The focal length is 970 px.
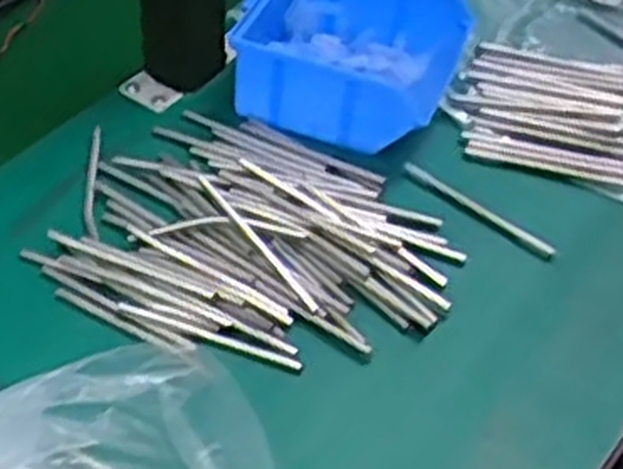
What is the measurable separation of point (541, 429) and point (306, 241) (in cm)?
16.6

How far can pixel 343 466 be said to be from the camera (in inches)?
19.56

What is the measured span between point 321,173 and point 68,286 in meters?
0.177

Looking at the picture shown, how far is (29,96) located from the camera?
723 millimetres

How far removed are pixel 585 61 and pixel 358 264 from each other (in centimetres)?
27.1

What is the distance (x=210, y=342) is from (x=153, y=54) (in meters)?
0.227

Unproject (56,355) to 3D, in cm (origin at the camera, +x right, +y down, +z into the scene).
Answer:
(-16.6, 7.9, 61.9)

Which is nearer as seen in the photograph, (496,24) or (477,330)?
(477,330)

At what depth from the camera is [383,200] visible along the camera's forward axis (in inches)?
23.94

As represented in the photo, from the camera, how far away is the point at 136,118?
655mm

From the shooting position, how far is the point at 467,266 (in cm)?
58.7

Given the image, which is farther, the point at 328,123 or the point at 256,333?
the point at 328,123

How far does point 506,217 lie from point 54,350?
0.298 meters

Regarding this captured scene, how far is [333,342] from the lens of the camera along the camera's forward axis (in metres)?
0.539

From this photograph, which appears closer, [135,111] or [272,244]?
[272,244]

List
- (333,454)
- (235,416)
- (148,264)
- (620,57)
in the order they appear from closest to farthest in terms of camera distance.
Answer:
1. (235,416)
2. (333,454)
3. (148,264)
4. (620,57)

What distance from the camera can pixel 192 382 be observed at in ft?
1.296

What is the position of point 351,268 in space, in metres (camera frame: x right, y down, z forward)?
(0.023, 0.020, 0.569)

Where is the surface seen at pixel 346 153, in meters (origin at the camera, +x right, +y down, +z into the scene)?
(0.022, -0.052, 0.644)

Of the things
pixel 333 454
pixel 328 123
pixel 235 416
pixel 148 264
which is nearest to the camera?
pixel 235 416

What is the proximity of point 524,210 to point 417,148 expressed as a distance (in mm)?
79

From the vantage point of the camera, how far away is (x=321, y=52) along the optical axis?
0.708m

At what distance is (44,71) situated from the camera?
0.733 m
